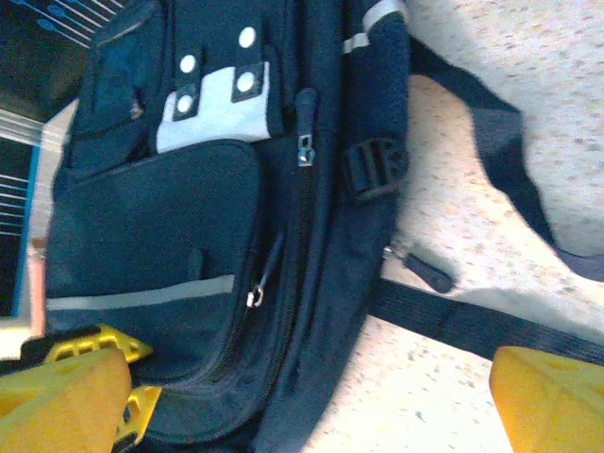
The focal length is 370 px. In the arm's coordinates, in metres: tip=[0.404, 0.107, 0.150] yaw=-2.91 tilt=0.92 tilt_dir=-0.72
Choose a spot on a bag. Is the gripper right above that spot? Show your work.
Bag: pixel (233, 167)
Going straight down, the gripper lands at: (456, 342)
Error right in the image: about -0.099 m
Error up in the image: about 0.102 m
Image right, in the arm's axes = (cos(yaw), sin(yaw)) = (cos(-2.91), sin(-2.91)) = (-0.973, -0.230)
Image up, in the arm's axes = (-sin(yaw), cos(yaw)) = (0.230, -0.973)
Move = error right * image right + error up * image up = -0.099 * (-0.973, -0.230) + 0.102 * (0.230, -0.973) = (0.120, -0.076) m
New position = tip + move = (0.404, 0.107) + (0.120, -0.076) = (0.524, 0.031) m
Length of the move = sqrt(0.120^2 + (-0.076)^2) = 0.142 m
Lined up (within 0.02 m)? 0.142 >= 0.02, so no
